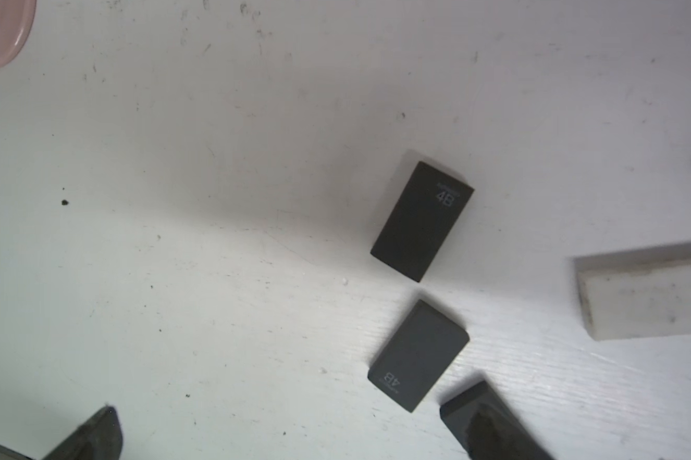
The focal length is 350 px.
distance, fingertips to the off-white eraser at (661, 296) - 140 mm
